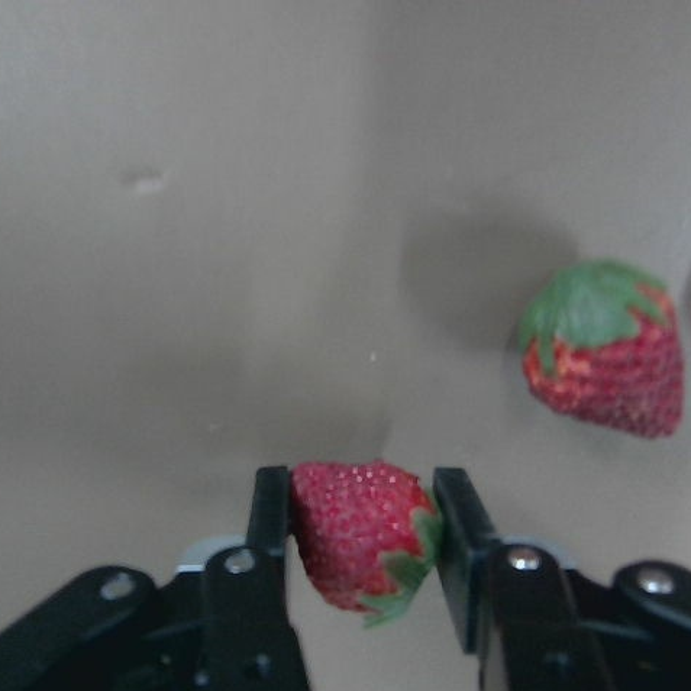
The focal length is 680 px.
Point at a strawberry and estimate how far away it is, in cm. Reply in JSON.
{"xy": [597, 333], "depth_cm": 12.3}
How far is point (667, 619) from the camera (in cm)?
9.6
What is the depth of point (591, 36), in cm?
12.4
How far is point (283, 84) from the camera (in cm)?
12.0
